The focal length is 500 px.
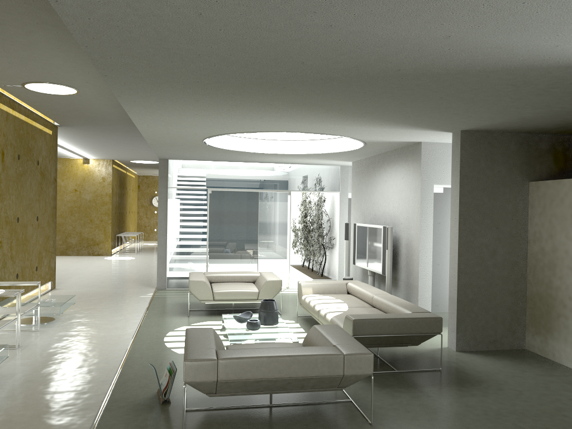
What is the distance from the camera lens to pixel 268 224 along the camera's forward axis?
10.6m

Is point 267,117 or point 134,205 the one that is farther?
point 134,205

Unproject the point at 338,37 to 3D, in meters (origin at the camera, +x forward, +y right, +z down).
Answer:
(2.87, 0.30, -1.03)

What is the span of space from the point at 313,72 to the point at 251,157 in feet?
20.2

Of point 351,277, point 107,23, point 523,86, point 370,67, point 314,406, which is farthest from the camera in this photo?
point 351,277

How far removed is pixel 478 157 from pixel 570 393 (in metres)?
2.78

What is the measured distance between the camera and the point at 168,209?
1030 cm

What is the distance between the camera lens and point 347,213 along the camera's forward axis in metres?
11.0

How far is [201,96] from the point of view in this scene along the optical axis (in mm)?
4480

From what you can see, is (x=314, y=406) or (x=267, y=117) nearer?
(x=314, y=406)

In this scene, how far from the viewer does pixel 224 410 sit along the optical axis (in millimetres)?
4149

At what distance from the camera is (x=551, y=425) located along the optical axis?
3971 millimetres

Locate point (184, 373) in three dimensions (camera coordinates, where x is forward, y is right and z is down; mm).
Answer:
(3648, -751, 1170)

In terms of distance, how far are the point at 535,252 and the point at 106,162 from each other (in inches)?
564

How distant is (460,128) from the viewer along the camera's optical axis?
19.4 feet

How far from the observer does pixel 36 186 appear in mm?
8770

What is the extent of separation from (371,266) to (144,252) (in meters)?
12.1

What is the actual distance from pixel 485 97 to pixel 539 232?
2493 mm

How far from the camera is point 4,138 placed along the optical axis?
7.29 m

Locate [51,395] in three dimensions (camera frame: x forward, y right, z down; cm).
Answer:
(442, -210, 161)

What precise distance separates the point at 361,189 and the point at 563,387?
17.6 feet

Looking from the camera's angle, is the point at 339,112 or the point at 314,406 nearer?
the point at 314,406

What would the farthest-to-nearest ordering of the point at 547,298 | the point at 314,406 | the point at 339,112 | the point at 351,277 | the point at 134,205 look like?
the point at 134,205 → the point at 351,277 → the point at 547,298 → the point at 339,112 → the point at 314,406
